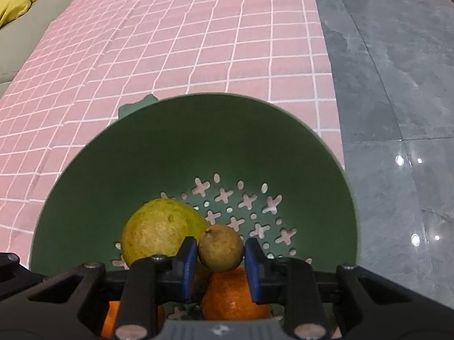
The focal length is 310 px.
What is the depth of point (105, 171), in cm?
21.9
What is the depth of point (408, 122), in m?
0.709
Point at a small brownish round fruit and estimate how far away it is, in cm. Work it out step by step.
Pixel: (221, 247)
Endpoints: (220, 224), (220, 272)
Size in pixels = 272 - 224 = 48 px
Physical size ≈ 2.3 cm
Distance = focal length · physical size / size in pixels = 310 · 2.3 / 48 = 14.9 cm
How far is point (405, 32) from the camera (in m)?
0.910
